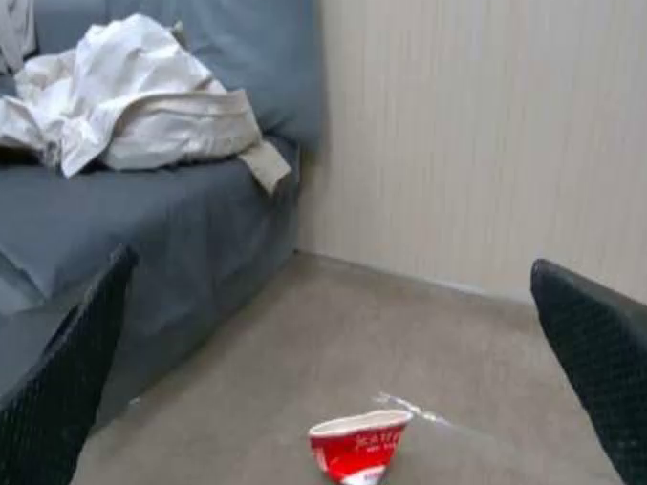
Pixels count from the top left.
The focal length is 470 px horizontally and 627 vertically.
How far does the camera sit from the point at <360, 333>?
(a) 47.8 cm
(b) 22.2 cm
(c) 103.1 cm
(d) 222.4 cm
(c) 103.1 cm
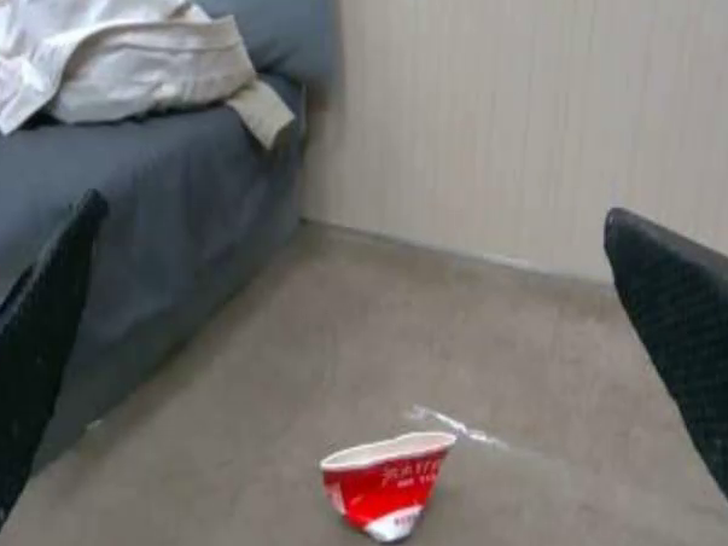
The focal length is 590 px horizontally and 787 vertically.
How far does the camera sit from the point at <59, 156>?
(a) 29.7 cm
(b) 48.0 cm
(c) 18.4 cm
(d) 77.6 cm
(d) 77.6 cm
